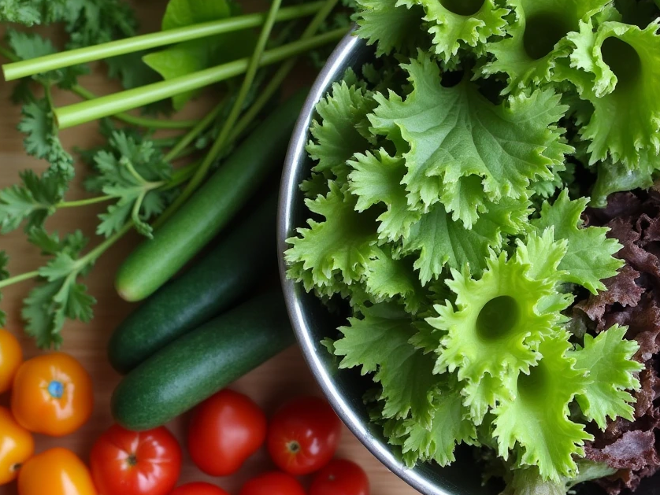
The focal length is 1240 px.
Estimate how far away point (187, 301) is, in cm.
47.3
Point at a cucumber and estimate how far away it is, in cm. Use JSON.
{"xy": [209, 207], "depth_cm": 46.4}
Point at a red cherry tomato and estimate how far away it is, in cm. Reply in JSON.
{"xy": [135, 467], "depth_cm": 47.9}
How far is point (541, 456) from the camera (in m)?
0.382
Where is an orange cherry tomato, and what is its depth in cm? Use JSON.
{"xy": [51, 395], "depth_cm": 47.6}
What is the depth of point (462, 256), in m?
0.381
